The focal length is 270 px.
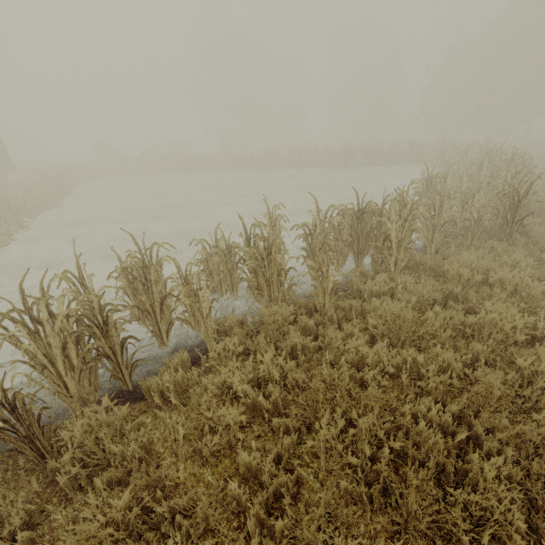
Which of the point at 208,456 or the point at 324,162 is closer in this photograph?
the point at 208,456

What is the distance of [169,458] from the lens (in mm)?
3049

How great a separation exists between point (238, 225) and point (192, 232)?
204 centimetres

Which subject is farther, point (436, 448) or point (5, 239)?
point (5, 239)

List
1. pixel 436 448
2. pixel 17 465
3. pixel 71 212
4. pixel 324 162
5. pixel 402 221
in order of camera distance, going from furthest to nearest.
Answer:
pixel 324 162 → pixel 71 212 → pixel 402 221 → pixel 17 465 → pixel 436 448

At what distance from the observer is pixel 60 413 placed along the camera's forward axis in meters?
3.75

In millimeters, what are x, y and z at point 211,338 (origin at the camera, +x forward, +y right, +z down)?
(4445, -993, 1077)

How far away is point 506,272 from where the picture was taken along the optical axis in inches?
205

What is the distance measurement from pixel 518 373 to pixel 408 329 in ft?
4.17

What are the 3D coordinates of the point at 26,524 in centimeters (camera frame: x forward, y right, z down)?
(249, -224, 230)

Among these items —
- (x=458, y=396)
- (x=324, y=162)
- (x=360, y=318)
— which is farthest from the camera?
(x=324, y=162)

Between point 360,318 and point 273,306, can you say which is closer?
point 273,306

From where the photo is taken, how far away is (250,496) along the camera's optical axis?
106 inches

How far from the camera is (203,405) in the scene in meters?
3.13

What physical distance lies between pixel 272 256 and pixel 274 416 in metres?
2.46

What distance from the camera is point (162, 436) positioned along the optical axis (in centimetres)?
325

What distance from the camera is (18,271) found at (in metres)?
9.20

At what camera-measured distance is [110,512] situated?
2.30 m

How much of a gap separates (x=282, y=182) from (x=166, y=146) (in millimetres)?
26544

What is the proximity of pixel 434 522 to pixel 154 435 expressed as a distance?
298 cm

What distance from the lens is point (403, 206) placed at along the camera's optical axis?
563 cm

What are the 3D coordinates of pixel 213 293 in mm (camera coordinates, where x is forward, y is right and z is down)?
(6324, -1374, 484)
